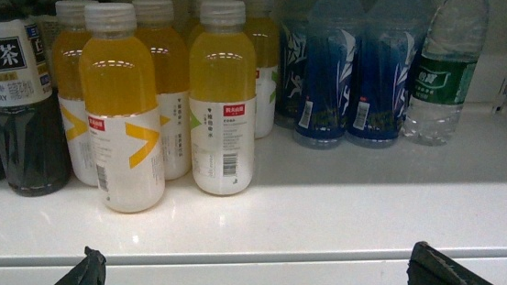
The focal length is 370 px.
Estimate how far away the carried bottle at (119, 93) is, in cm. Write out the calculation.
True span ≈ 18.1 cm
Opposite edges: (108, 4), (134, 211)
Apparent span = √((134 − 108)² + (211 − 4)²) = 209 px
Distance from the camera = focal length × true span ÷ apparent span = 370 × 18.1 ÷ 209 = 32.0 cm
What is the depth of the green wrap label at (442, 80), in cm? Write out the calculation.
True span ≈ 5.2 cm
Opposite edges: (440, 104), (445, 61)
Apparent span = √((445 − 440)² + (104 − 61)²) = 43 px
Distance from the camera = focal length × true span ÷ apparent span = 370 × 5.2 ÷ 43 = 44.7 cm
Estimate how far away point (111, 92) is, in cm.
29.8
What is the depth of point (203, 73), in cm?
32.7
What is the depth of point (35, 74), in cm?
33.6
